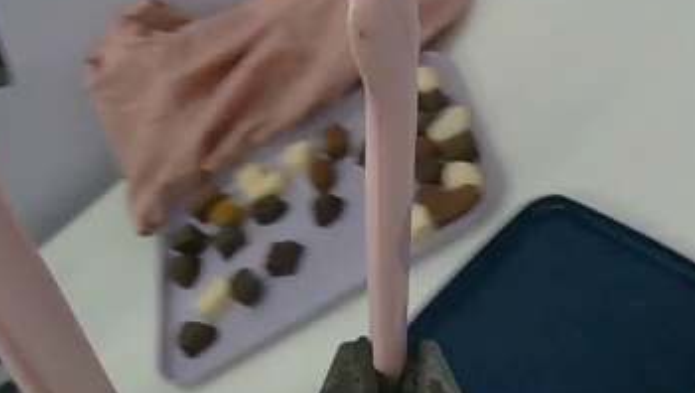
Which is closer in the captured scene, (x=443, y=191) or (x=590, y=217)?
(x=590, y=217)

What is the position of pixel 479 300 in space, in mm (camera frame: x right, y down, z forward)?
(87, 68, 551)

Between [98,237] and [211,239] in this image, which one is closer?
[211,239]

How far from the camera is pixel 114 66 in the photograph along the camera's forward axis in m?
0.855

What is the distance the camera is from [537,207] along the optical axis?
570 millimetres

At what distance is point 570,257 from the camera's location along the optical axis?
53.2 cm

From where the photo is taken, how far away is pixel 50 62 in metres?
0.896

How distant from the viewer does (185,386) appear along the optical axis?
0.664 meters

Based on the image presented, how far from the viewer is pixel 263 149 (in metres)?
0.789

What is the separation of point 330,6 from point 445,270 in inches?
12.35

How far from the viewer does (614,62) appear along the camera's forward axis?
627 mm

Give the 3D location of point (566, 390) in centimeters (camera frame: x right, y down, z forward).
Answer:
(12.4, 10.9, 47.1)

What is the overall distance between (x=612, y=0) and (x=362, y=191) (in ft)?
0.809

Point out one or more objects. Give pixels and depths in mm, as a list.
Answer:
- lilac tray [261, 342]: 644 mm

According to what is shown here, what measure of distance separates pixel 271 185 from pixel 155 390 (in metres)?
0.197

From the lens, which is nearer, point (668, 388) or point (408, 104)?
point (408, 104)

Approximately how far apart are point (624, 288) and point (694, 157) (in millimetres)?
103

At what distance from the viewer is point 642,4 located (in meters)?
0.651
